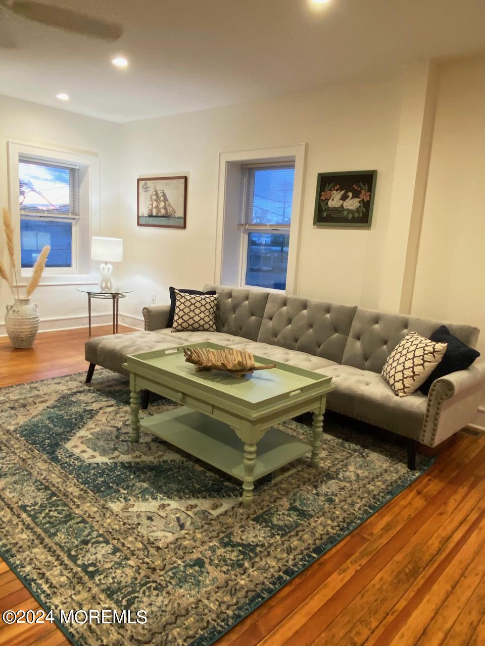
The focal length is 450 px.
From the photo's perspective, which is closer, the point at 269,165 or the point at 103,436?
the point at 103,436

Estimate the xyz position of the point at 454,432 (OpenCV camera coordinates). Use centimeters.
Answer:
(130, 67, 277)

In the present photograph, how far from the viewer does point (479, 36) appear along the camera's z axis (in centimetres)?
274

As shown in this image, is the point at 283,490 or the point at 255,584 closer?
the point at 255,584

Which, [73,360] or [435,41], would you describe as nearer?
[435,41]

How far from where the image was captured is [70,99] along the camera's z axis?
4707 mm

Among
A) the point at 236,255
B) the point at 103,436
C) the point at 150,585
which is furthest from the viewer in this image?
the point at 236,255

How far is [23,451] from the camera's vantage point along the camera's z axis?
256cm

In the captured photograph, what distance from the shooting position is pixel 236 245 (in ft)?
16.1

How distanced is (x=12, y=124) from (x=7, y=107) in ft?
0.55

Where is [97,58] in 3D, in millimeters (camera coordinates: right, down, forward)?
(-1126, -2050, 3498)

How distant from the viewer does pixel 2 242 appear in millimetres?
4910

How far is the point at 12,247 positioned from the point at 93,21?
8.54 feet

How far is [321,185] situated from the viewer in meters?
3.91

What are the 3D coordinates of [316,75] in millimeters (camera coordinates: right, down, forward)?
(587, -1975, 3604)

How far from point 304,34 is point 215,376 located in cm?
222

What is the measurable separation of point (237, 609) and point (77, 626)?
537mm

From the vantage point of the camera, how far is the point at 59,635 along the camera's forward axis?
1.47 m

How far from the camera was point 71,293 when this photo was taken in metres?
5.62

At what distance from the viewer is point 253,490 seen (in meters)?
2.30

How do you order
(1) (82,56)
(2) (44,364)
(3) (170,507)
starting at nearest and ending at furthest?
(3) (170,507), (1) (82,56), (2) (44,364)

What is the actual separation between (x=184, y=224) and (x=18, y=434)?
10.1 ft

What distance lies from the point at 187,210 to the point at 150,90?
4.24 feet
